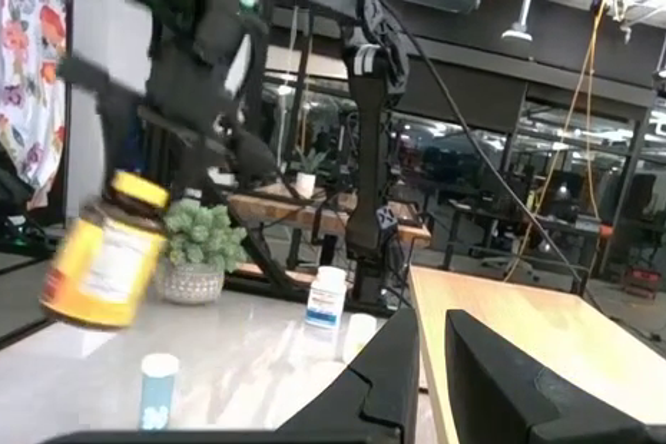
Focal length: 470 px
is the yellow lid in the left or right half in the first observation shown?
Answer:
left
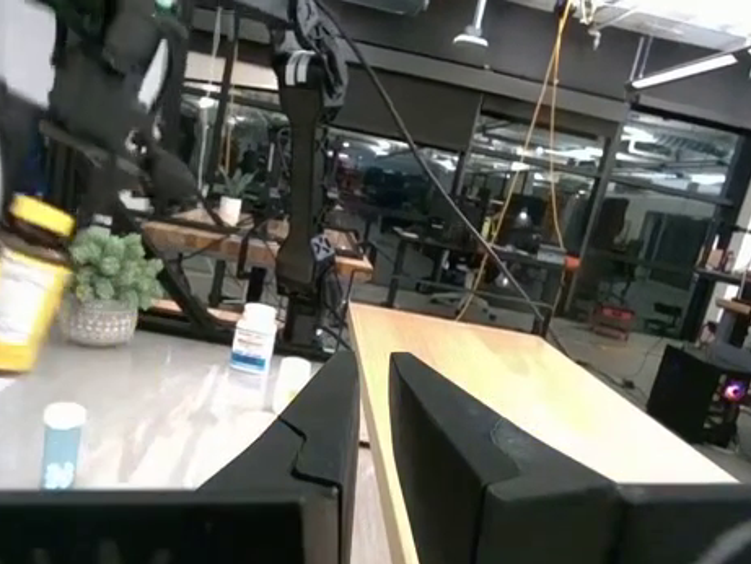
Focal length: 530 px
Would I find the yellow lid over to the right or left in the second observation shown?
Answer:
left
